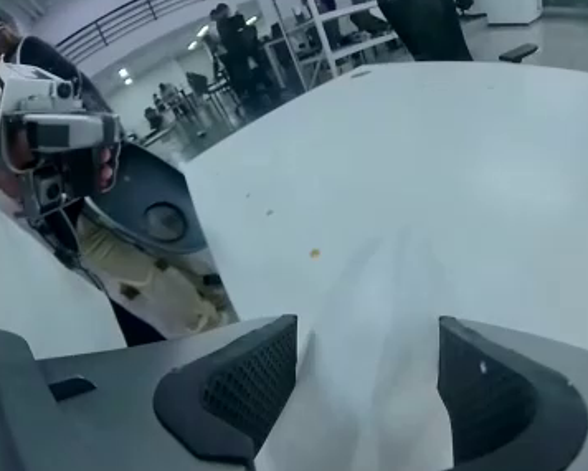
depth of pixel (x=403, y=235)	7.2 inches
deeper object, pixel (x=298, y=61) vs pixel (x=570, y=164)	Pixel (x=298, y=61)
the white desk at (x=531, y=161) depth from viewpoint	6.2 inches
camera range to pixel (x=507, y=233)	5.3 inches
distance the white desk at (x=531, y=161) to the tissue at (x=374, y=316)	8.0 inches
